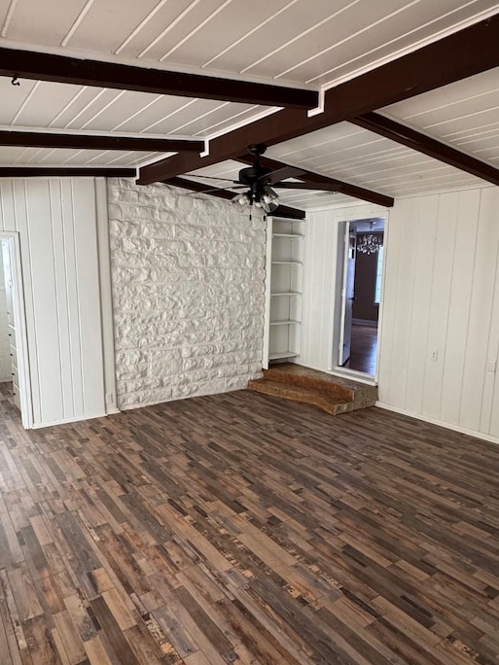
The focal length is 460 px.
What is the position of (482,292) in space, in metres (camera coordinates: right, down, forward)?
(2.36, -0.40, 4.64)

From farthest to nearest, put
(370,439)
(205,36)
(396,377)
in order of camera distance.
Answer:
1. (396,377)
2. (370,439)
3. (205,36)

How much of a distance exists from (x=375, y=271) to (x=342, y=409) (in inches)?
324

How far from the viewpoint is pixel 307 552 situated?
2.77 m

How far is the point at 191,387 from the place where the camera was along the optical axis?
6.06 metres

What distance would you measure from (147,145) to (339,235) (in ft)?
10.9

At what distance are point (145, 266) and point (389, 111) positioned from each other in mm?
3368

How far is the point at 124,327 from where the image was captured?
17.8ft

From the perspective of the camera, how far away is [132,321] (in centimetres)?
548

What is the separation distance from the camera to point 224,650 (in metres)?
2.04

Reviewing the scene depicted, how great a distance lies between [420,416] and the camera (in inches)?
207

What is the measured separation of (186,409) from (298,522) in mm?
2726

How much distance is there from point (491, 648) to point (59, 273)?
4.76m

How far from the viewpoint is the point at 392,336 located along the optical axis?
557 cm

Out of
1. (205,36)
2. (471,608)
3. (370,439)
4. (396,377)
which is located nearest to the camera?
(205,36)

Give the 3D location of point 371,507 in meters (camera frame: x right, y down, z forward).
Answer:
(0.90, 1.29, 3.32)

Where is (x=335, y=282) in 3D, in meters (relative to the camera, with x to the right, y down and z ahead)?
(1.17, -0.68, 6.31)

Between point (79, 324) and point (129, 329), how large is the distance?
0.59 m

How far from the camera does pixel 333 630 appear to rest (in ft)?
7.09

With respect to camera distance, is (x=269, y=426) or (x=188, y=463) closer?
(x=188, y=463)

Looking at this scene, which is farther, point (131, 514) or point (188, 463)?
point (188, 463)

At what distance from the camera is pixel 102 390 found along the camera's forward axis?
17.4 ft

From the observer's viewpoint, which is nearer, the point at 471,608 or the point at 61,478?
the point at 471,608
